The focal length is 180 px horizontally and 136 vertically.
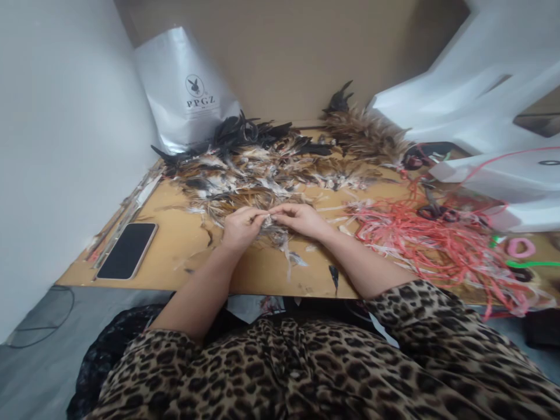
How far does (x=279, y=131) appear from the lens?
0.660 metres

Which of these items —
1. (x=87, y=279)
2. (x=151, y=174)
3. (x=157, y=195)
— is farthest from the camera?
(x=151, y=174)

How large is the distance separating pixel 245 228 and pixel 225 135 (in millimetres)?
447

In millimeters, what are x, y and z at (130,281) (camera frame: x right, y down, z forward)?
(-289, 187, 312)

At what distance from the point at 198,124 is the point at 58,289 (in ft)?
4.793

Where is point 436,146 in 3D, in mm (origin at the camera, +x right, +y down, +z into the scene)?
(441, -247, 630)

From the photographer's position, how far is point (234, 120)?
1.812 ft

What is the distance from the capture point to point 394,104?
0.680 metres

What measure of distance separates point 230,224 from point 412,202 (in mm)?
428

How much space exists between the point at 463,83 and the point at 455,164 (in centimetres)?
39.1

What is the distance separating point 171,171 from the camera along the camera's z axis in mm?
536

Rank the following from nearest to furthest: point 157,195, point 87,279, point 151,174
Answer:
1. point 87,279
2. point 157,195
3. point 151,174

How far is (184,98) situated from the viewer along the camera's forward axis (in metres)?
0.436

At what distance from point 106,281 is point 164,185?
0.353 m

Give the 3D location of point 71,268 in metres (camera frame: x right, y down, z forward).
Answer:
(-0.447, 0.168, 0.321)

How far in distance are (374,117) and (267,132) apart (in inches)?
13.19

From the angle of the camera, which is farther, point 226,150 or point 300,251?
point 226,150

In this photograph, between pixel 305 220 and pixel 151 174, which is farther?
pixel 151 174

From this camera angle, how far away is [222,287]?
295 mm

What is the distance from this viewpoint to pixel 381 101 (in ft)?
2.280

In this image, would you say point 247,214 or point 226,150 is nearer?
point 247,214

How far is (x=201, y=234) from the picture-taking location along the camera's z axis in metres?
0.397

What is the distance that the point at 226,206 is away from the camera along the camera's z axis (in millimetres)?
432
